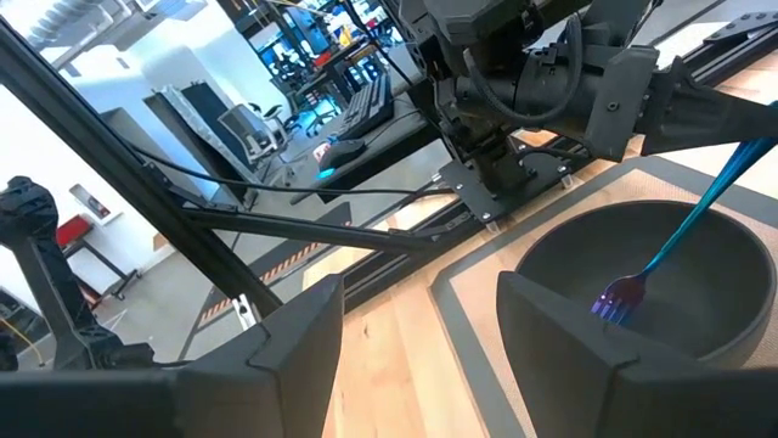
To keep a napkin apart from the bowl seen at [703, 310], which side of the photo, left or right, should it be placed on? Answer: left
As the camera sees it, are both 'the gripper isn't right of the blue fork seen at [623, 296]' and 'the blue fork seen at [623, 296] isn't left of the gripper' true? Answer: yes
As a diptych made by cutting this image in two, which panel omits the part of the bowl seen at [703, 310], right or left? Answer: left
